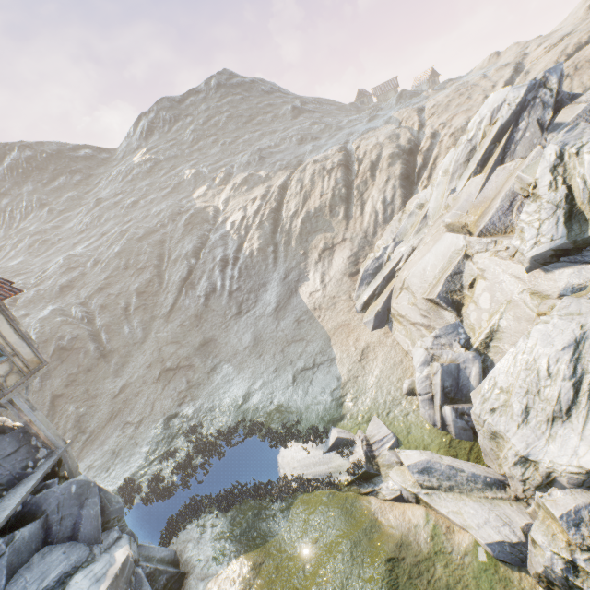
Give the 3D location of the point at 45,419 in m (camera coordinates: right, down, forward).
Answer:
(-9.72, 4.87, 11.50)

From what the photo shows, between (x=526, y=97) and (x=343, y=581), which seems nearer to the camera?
(x=343, y=581)

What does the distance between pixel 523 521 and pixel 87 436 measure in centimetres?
2777

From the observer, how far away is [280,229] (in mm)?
34719

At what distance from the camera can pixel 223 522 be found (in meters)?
13.0

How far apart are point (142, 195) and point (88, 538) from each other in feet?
212

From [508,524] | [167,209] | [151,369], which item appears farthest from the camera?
[167,209]

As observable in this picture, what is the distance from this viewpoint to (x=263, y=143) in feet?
216

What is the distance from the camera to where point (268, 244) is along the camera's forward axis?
1339 inches

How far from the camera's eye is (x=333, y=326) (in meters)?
22.7

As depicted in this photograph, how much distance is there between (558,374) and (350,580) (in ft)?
30.1

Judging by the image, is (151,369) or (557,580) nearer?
(557,580)

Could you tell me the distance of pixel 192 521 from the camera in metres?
14.0

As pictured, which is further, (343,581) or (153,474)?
(153,474)

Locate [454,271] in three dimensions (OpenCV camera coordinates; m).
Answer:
(8.73, -1.29, 16.19)

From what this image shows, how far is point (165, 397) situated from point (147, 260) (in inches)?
924

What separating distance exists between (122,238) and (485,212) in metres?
49.1

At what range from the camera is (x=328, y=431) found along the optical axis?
625 inches

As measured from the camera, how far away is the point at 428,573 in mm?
8805

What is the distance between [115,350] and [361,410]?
84.1ft

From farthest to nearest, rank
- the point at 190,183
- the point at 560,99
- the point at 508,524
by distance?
the point at 190,183 > the point at 560,99 > the point at 508,524

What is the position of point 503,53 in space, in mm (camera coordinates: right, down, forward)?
(31918, -36991, 45094)

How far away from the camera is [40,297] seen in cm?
3947
